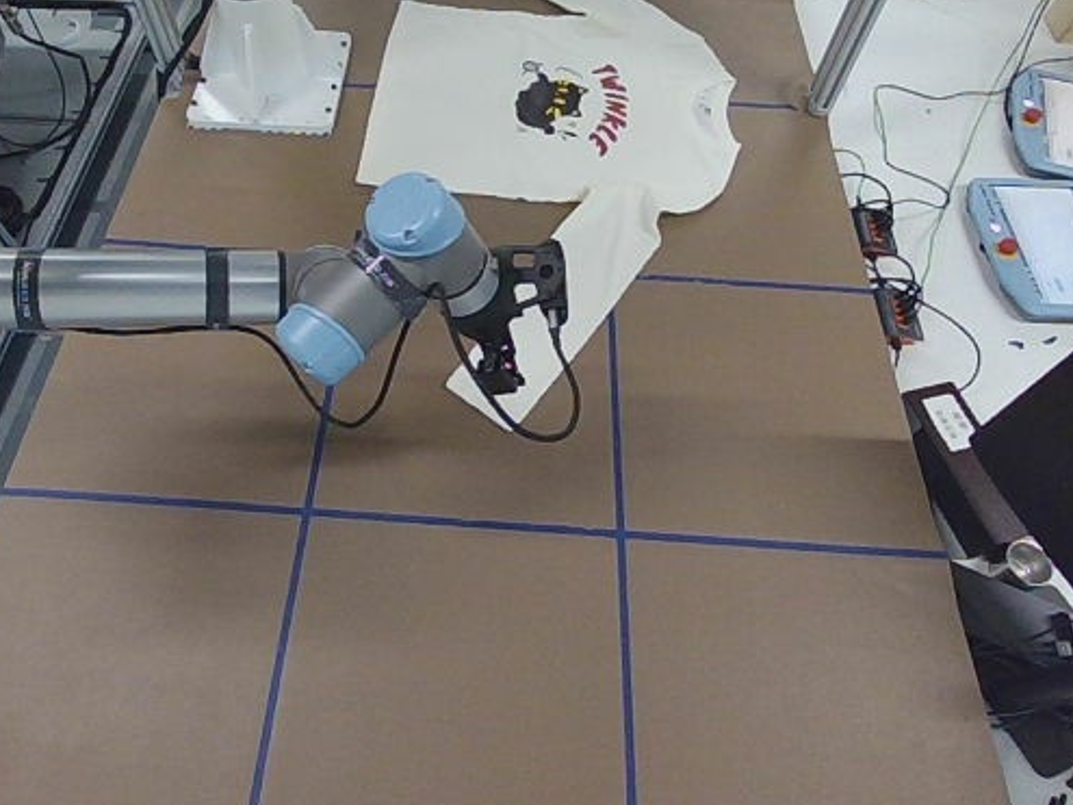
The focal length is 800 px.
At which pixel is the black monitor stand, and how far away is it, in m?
(1043, 524), 0.945 m
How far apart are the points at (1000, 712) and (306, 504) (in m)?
0.886
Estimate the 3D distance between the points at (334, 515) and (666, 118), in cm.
89.6
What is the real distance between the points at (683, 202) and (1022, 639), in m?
0.732
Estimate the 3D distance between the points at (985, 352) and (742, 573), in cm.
62.4
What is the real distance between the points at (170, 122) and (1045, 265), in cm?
153.0
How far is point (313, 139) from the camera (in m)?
1.401
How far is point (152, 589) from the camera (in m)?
0.969
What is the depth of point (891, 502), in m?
1.032
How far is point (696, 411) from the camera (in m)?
1.106
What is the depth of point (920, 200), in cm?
146.2
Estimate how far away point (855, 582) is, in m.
0.975
